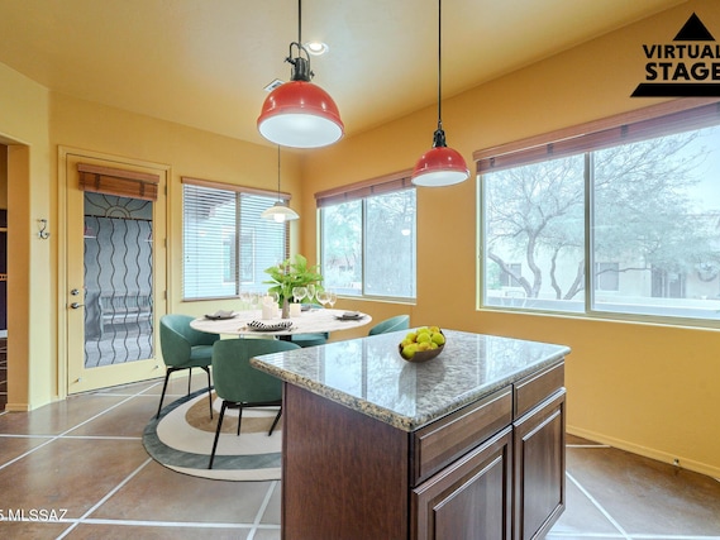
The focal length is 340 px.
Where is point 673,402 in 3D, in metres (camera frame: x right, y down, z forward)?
(2.06, 0.87, 2.24)

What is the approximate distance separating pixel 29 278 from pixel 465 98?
14.6 feet

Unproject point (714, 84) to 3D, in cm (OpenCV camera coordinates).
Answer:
(220, -116, 212)

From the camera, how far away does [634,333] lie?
2395 mm

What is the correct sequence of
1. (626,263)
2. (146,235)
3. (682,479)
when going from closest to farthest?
1. (682,479)
2. (626,263)
3. (146,235)

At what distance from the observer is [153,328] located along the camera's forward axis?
4.06 metres

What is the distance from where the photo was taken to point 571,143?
266 centimetres

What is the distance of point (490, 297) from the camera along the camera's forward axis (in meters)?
3.23

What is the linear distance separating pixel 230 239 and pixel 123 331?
163 centimetres

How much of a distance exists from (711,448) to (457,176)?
2.31 m

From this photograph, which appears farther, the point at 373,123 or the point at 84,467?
the point at 373,123

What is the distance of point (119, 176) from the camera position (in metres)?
3.74

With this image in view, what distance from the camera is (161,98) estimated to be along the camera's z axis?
351cm

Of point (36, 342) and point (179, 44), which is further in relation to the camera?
point (36, 342)

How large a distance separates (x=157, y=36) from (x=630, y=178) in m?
3.64

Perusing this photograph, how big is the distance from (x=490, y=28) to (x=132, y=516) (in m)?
3.75

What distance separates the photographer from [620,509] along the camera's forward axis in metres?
1.87

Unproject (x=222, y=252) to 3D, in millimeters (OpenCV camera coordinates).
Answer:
(-1835, -235, 4581)

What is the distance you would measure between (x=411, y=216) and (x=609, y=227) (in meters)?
1.90

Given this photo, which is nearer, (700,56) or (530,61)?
(700,56)

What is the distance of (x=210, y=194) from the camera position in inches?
176

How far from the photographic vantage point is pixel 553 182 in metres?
2.86

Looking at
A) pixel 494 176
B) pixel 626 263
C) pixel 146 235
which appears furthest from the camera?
pixel 146 235
